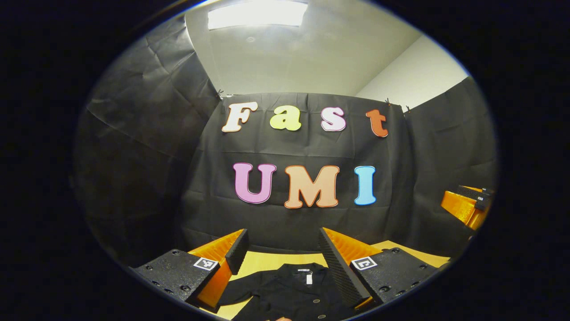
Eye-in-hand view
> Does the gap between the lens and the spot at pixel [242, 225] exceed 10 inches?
Yes
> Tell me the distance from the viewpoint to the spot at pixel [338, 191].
In this image, the depth of the spot at pixel [338, 191] is roughly 791 millimetres.
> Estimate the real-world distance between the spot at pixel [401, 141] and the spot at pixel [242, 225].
Going straight from the spot at pixel [401, 141] to the spot at pixel [242, 225] covers 1308 millimetres.
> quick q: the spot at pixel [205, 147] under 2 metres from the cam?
Yes
